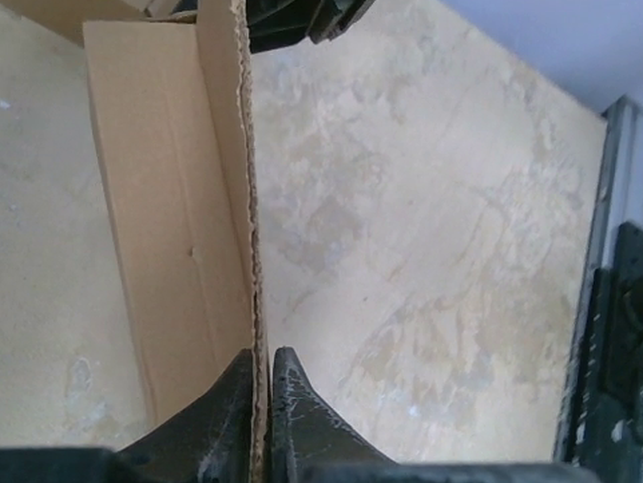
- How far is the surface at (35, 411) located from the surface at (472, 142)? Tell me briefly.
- Just about 43.9 centimeters.
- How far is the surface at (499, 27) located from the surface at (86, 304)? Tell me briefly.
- Just about 57.0 centimeters.
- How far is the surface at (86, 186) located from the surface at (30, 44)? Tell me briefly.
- Just about 12.2 centimeters.
